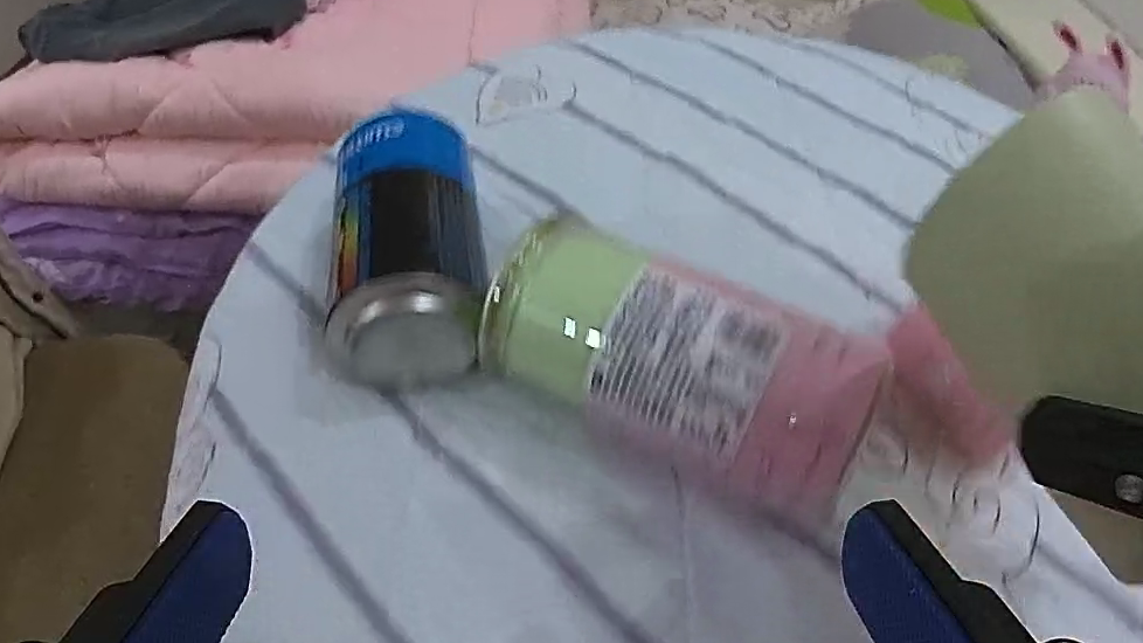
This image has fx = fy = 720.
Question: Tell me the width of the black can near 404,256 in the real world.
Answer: 0.056 metres.

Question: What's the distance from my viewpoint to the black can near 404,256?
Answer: 0.246 metres.

